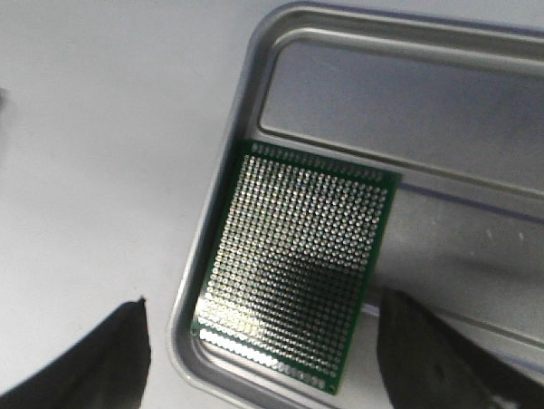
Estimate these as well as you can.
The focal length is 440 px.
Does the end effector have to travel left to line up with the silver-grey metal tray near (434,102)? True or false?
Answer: False.
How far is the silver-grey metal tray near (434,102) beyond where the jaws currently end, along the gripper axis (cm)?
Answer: 6.2 centimetres.
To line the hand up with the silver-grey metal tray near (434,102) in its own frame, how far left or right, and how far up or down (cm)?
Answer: 6.0 centimetres right, 5.0 centimetres up.
